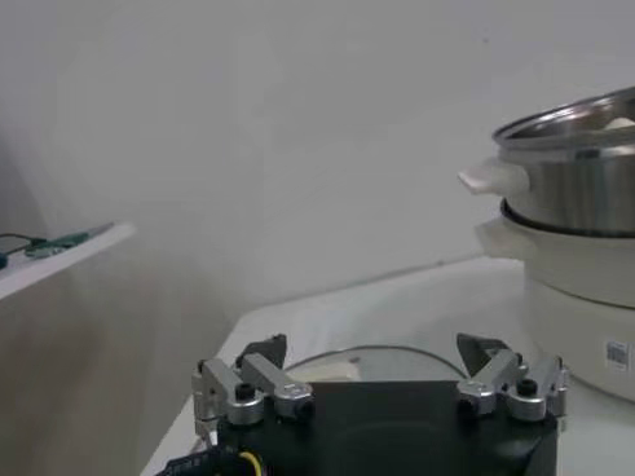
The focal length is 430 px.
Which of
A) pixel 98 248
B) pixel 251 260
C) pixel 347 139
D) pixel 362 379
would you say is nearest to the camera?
pixel 362 379

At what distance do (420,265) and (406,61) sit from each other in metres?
0.324

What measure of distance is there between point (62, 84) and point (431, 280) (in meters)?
0.666

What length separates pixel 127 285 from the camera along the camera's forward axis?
0.793m

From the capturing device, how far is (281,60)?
25.73 inches

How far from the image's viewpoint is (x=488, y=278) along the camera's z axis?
0.604m

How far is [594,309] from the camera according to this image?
30.8cm

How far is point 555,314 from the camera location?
1.145 feet

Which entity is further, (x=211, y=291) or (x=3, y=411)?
(x=3, y=411)

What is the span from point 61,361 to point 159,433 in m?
0.238

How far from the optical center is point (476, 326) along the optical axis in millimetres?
495

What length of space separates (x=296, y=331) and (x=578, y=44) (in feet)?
1.925

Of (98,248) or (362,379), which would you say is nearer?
(362,379)

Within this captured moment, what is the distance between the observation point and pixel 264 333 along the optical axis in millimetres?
655

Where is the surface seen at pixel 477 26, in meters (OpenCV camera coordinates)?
(0.233, -0.307, 0.601)

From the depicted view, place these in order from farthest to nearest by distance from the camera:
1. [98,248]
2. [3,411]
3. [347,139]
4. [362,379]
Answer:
1. [3,411]
2. [347,139]
3. [98,248]
4. [362,379]

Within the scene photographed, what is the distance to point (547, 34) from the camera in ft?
1.934

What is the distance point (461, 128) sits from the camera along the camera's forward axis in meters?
0.642

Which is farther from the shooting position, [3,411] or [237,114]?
[3,411]

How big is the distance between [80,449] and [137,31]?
82.3cm

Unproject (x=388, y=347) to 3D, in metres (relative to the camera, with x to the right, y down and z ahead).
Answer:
(0.087, 0.132, 0.508)

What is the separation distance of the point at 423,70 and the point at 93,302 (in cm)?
70.5

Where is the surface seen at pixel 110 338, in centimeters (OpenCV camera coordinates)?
(-39.0, 18.9, 83.0)
